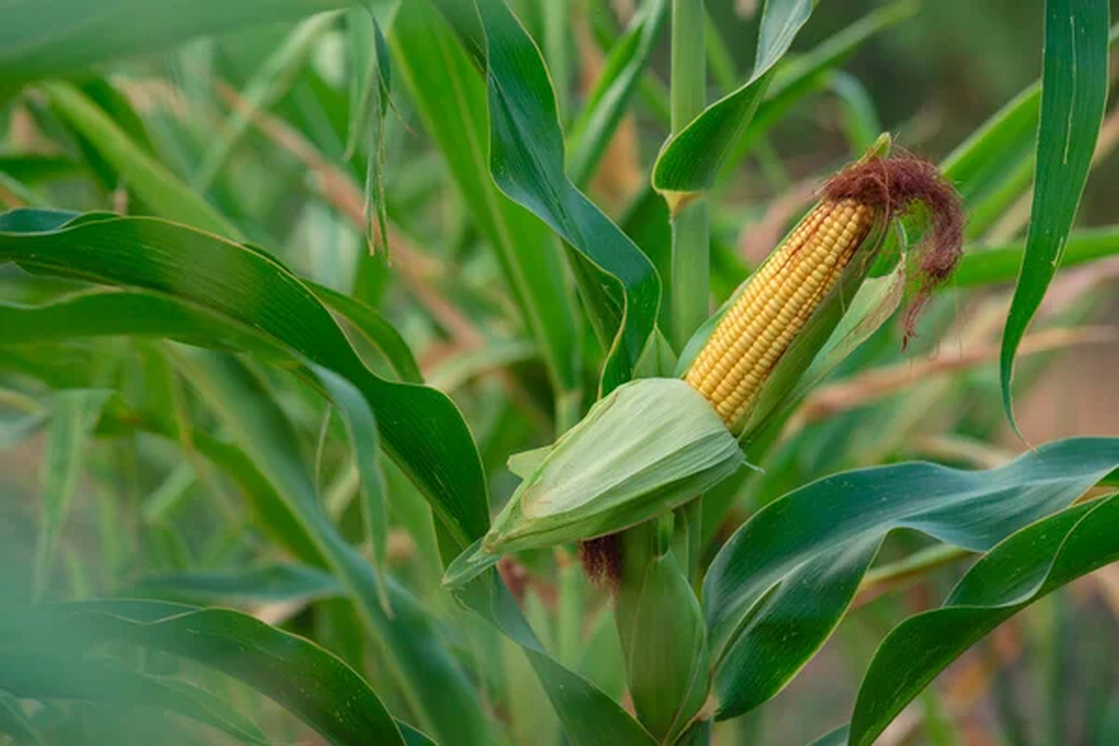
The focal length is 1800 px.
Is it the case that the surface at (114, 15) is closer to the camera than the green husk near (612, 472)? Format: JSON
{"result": true}
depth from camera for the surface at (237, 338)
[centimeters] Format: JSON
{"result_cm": 100.0}
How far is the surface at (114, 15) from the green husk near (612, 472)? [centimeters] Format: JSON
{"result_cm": 35.9}
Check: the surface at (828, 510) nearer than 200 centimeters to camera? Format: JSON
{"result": true}
